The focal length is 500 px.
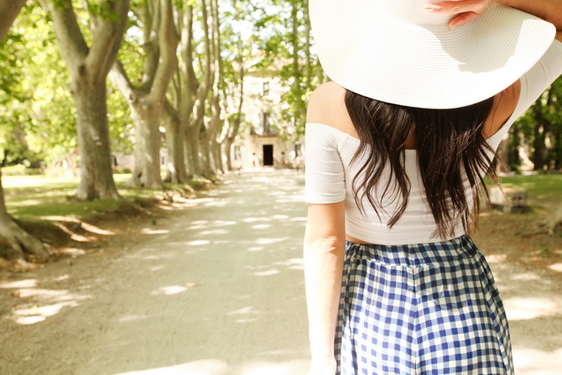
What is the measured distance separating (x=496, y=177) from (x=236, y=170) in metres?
52.9

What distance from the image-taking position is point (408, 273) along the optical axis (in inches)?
55.4

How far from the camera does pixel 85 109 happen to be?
1264 cm

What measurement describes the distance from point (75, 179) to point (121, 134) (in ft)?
14.0

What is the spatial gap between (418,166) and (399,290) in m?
0.35

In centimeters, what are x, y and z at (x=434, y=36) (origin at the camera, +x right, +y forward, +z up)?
(40, 128, 39)

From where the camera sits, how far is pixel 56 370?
3.85 m

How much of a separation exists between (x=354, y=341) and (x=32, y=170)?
43.8 m

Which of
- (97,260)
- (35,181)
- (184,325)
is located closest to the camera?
(184,325)

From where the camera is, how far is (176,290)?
236 inches

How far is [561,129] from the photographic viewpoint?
3111cm

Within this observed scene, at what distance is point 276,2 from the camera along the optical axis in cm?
2256

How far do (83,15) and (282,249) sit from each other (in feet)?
45.5

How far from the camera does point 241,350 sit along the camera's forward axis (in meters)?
4.14

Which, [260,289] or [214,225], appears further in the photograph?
[214,225]

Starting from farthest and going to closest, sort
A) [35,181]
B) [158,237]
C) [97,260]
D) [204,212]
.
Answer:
1. [35,181]
2. [204,212]
3. [158,237]
4. [97,260]

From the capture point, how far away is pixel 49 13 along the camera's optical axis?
12250 mm

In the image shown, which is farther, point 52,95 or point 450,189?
point 52,95

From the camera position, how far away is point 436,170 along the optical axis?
135 centimetres

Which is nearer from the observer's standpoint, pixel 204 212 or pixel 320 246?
pixel 320 246

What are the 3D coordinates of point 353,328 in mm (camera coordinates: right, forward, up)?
(213, 1464, -414)

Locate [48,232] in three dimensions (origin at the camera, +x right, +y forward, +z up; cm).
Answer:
(-399, 853, -78)

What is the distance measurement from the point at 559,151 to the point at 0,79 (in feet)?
103
